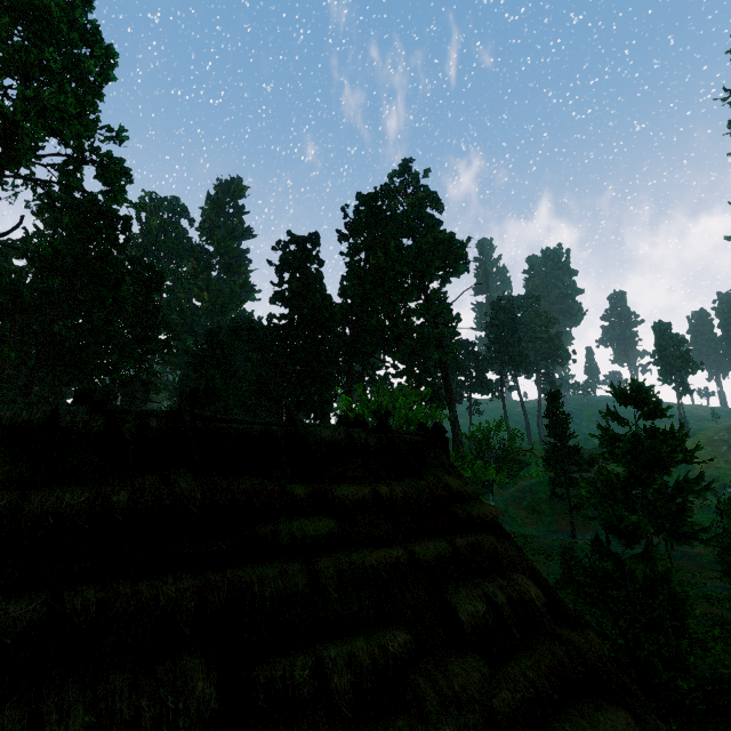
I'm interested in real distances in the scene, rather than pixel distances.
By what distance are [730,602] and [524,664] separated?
105 ft

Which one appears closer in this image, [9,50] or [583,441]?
[9,50]

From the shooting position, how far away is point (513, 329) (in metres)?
73.8

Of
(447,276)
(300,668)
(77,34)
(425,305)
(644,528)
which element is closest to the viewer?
(300,668)

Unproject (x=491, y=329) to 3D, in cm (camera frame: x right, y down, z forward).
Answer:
(2534, -722, 7338)

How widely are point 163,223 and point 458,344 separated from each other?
61867 millimetres

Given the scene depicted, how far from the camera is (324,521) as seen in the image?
456 cm

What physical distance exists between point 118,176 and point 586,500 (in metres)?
54.8

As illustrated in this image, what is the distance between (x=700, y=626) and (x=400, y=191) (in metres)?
59.5

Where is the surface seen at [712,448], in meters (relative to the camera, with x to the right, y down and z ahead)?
(62.83, 15.01, 66.25)

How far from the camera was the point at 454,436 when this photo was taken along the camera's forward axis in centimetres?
4878

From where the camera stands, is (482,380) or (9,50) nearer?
(9,50)

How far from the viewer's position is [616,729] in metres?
3.70

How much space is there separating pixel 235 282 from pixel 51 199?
122 feet

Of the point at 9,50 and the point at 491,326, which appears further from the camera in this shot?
the point at 491,326

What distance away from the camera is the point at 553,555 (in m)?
28.7

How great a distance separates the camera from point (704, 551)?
3384 cm

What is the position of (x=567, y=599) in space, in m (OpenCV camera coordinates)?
(12.40, 14.37, 22.48)

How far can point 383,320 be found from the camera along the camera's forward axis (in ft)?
150

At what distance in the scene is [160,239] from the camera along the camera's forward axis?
69938 millimetres

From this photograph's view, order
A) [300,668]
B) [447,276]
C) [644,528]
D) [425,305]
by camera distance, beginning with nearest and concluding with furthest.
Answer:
[300,668] → [644,528] → [425,305] → [447,276]

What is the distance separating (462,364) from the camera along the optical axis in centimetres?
7006

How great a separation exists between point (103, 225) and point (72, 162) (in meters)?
5.22
